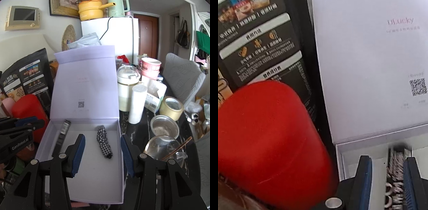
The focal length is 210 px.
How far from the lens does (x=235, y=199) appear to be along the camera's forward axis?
137 millimetres

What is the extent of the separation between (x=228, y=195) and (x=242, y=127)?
2.17 inches

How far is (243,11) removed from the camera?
0.196 meters

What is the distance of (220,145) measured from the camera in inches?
6.20

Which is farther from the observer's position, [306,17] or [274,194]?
[306,17]

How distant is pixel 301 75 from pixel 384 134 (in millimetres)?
121

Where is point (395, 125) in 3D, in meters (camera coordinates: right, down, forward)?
(0.081, 0.023, 0.225)

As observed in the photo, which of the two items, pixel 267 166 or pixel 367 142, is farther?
pixel 367 142

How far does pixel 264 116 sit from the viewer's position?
16.6 centimetres

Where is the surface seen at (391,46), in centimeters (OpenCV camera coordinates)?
(7.9, -7.1, 23.6)

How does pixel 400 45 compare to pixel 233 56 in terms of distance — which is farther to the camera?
pixel 400 45

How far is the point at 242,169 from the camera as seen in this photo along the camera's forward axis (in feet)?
0.482

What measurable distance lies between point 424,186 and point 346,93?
167mm

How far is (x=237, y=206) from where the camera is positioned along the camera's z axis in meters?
0.135

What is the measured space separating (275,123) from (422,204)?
0.120 meters

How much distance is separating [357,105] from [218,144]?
0.152 metres

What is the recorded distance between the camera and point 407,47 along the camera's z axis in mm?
232

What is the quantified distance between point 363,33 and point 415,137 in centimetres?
14.4

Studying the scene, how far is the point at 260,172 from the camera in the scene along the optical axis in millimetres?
150

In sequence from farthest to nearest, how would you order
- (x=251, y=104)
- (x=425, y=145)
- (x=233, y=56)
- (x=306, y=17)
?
(x=425, y=145) > (x=306, y=17) > (x=233, y=56) > (x=251, y=104)

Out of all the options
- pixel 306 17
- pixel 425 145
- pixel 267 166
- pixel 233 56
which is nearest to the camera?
pixel 267 166

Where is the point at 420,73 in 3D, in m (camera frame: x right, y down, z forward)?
(0.112, -0.038, 0.225)

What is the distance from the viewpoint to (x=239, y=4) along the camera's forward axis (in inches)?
7.53
